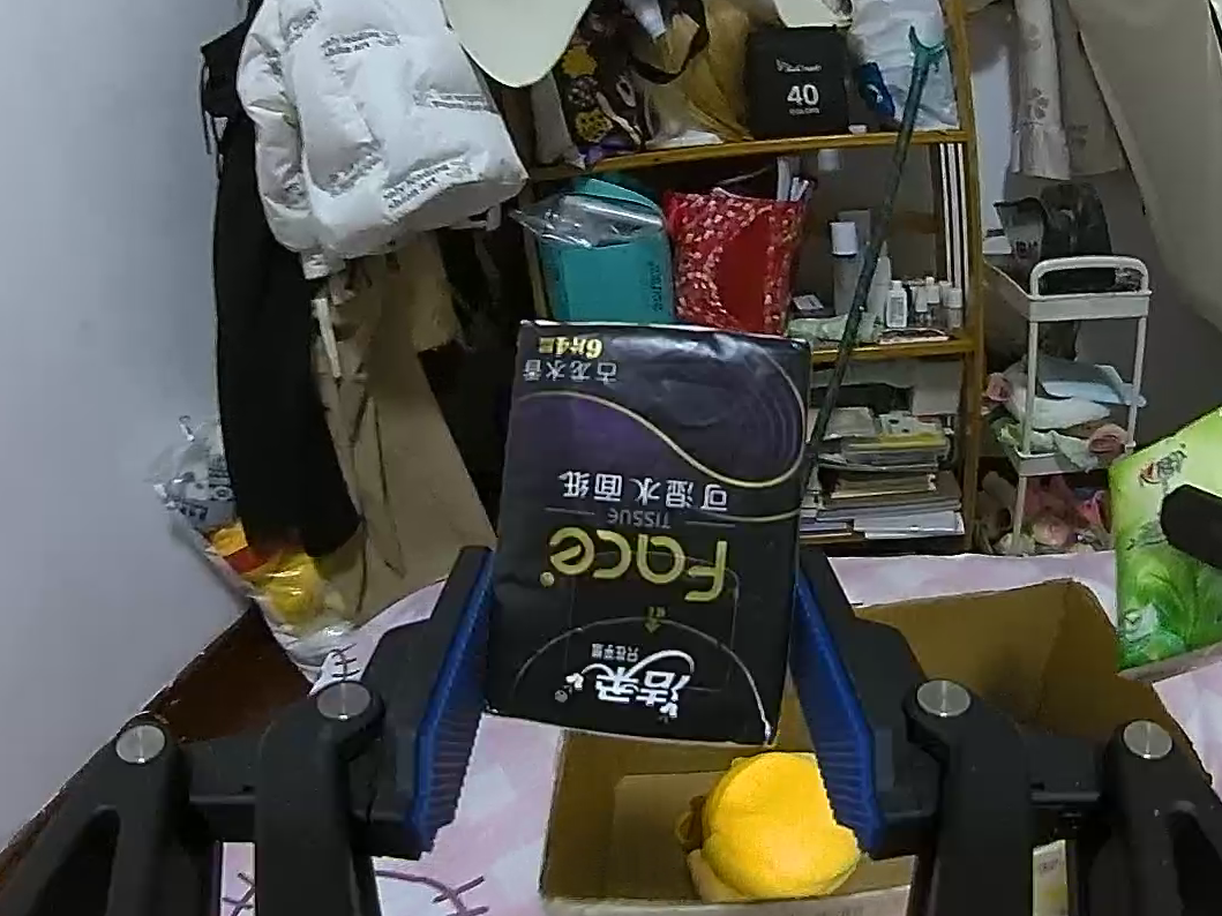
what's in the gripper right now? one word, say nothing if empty Tissues
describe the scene A black gripper with blue pads holds an upside-down black and purple pack over an open cardboard box on a pink and white cloth, with hanging clothes and a cluttered shelf behind.
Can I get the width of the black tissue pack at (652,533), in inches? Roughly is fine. About 2 inches.
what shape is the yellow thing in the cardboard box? It's roundish.
